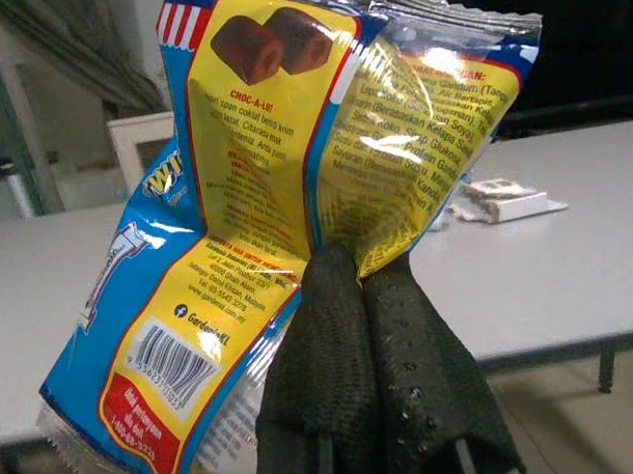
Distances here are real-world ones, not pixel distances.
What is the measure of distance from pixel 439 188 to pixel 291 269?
0.154ft

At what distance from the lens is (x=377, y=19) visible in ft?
0.27

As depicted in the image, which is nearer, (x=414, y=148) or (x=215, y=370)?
(x=414, y=148)

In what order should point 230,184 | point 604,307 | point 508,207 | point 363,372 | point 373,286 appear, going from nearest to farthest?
point 363,372 < point 373,286 < point 230,184 < point 604,307 < point 508,207

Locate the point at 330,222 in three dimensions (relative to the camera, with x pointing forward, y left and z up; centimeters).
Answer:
(9.6, -0.3, 0.3)

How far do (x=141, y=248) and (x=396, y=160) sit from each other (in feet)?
0.27

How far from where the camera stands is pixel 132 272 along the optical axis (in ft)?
0.40

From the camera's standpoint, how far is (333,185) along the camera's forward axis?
0.09 metres

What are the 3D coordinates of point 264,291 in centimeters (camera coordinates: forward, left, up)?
(11.2, 1.4, -1.5)

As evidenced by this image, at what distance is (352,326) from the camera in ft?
0.22

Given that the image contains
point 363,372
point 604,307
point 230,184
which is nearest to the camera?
point 363,372

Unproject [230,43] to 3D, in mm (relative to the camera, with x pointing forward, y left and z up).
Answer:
(91, 19, 42)

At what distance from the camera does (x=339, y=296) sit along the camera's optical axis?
0.244 feet

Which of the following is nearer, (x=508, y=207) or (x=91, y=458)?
(x=91, y=458)

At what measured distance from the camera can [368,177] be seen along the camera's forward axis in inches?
3.36

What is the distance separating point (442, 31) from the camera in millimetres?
80

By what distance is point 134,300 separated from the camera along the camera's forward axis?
11.9cm

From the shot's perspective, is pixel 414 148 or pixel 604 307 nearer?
pixel 414 148

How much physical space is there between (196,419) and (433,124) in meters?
0.09

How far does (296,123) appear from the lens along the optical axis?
0.292 feet

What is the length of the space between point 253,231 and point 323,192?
0.03 m

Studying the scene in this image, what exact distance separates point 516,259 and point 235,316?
1.141ft
